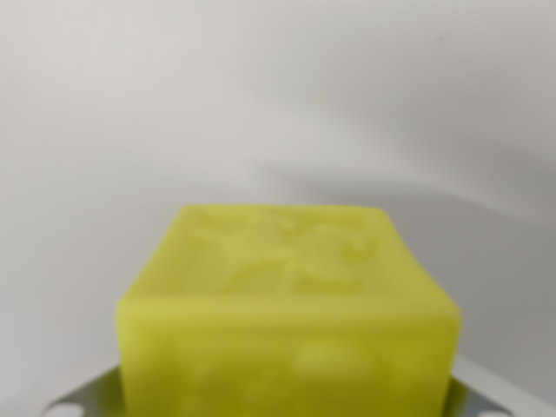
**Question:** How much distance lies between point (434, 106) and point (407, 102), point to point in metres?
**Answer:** 0.010

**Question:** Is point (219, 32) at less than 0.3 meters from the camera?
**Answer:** Yes.

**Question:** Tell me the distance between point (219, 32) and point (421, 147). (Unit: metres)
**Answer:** 0.088

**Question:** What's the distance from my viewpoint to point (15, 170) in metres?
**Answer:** 0.178

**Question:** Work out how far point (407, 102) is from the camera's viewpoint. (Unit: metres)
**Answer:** 0.168

